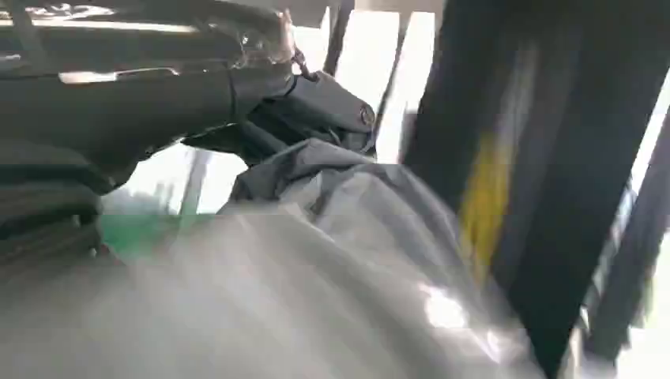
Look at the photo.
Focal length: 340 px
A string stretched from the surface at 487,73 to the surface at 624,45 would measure 0.083 meters.
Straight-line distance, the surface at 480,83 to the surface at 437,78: 0.032 meters.
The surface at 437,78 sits 0.262 meters from the camera.
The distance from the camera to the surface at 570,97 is 0.229 meters.
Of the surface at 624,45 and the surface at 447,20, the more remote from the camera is the surface at 447,20.
